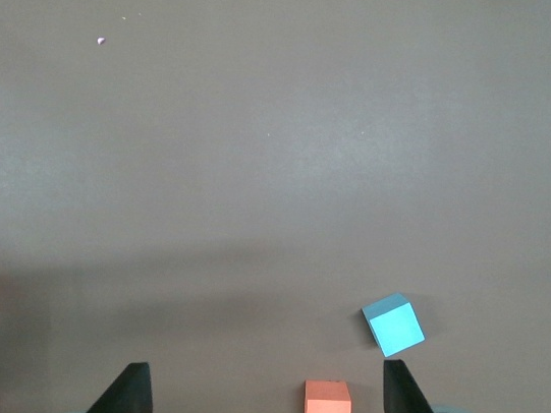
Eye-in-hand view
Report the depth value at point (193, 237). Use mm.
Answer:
I'd say 587 millimetres.
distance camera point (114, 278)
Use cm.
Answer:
The depth is 59.2 centimetres.
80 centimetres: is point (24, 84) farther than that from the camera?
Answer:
no
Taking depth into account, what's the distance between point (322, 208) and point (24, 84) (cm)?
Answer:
I get 46.2 centimetres.
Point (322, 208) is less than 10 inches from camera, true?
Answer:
no
